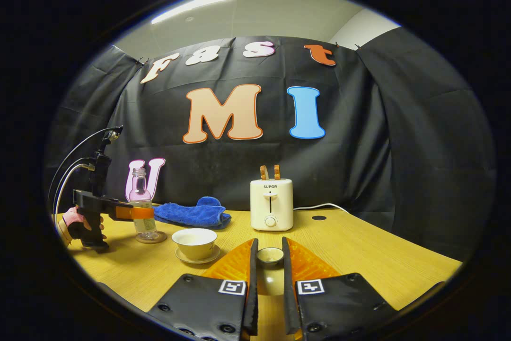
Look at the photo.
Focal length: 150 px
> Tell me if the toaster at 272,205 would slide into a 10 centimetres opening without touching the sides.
no
